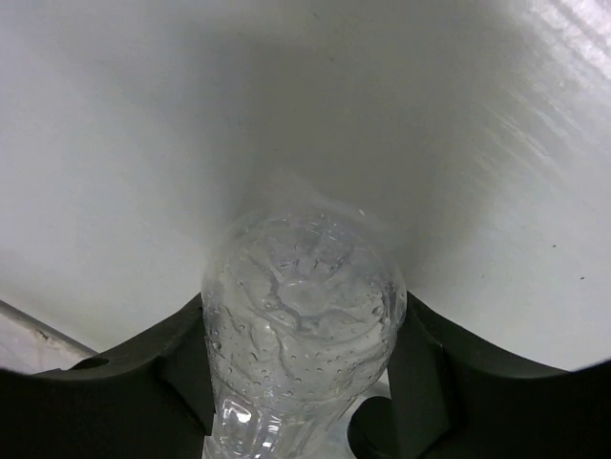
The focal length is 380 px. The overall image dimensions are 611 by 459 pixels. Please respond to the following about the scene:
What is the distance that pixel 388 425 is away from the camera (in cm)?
18.8

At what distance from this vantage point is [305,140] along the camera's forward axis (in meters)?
0.12

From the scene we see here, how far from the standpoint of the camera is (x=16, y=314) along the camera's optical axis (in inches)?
11.50

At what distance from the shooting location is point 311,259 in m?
0.13

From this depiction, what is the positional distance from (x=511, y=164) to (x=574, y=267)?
44mm

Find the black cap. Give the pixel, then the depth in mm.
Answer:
(377, 430), 186 mm

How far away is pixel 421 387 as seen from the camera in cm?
8.9

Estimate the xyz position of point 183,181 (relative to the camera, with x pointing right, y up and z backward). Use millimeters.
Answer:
(-50, 20, -145)

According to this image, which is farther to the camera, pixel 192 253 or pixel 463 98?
pixel 192 253

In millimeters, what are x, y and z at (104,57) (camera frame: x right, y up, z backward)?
(-67, 57, -119)

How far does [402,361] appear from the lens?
0.11 meters

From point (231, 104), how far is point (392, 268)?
0.08m

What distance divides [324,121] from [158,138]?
63 mm

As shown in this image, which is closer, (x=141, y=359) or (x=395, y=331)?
(x=141, y=359)

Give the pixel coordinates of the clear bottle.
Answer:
[304, 325]

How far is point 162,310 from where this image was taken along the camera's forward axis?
0.22 m

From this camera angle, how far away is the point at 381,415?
191 mm

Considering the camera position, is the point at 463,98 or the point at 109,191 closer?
the point at 463,98

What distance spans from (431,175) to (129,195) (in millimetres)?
123
